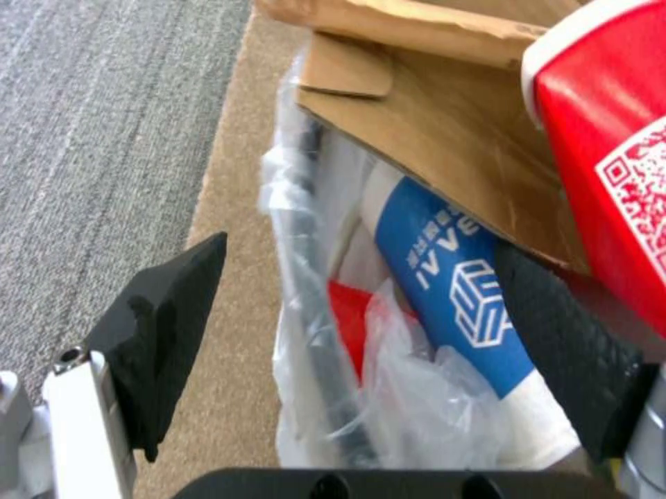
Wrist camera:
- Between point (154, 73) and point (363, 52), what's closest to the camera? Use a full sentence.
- Comparing how far point (154, 73) and point (363, 52) are from the camera, the nearer is point (363, 52).
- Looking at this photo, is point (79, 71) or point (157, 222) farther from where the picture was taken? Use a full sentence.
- Between point (79, 71) and point (157, 222), the one lying at greater depth is point (79, 71).
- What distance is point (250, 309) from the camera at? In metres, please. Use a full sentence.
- From the viewpoint of this photo, point (250, 309) is 0.357 m away.
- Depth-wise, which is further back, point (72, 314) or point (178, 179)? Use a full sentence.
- Between point (72, 314) and point (178, 179), the greater distance from the camera belongs to point (178, 179).
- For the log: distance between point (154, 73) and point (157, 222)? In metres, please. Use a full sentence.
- Point (157, 222) lies at a distance from point (154, 73) of about 0.180 m.
